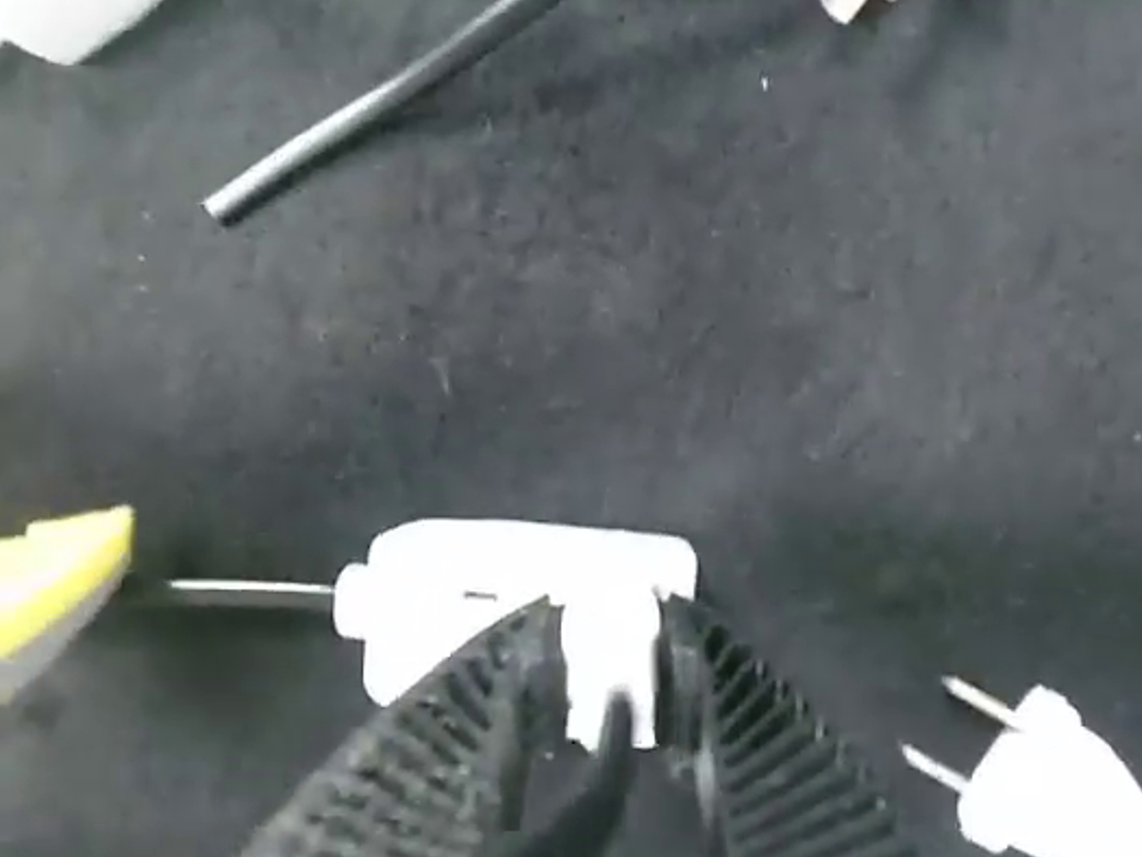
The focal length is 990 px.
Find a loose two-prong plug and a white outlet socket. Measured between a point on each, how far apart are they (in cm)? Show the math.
Loose two-prong plug: at (1064, 803), depth ≈ 15.3 cm
White outlet socket: at (444, 594), depth ≈ 15.1 cm
Offset in the image plane ≈ 10.1 cm
Depth offset = 15.3 - 15.1 = 0.2 cm
Straight-line distance = sqrt(offset in the image plane^2 + depth offset^2) = sqrt(10.1^2 + 0.2^2) = 10.1 cm
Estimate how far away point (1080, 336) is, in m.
0.15
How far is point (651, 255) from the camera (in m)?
0.15
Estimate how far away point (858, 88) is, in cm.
14.7
